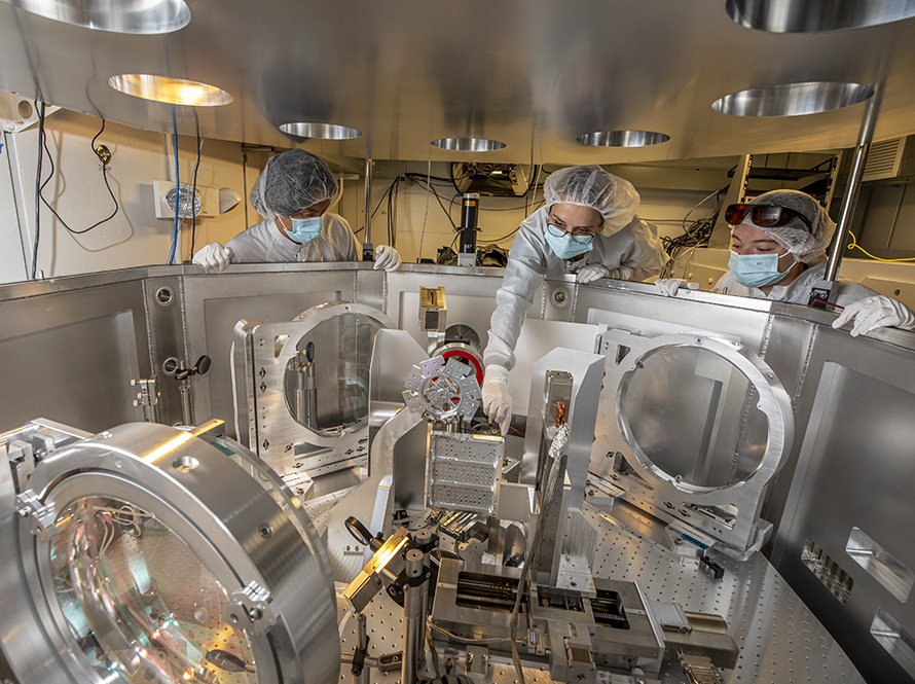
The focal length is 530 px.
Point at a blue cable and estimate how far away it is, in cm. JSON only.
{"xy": [177, 190], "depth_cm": 156.7}
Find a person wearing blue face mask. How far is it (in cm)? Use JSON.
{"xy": [562, 248], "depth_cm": 132.3}
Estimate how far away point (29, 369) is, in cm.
83.8
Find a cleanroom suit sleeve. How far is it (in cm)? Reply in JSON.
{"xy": [515, 295], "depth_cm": 130.5}
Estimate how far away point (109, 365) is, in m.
0.98
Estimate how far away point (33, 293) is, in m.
0.81
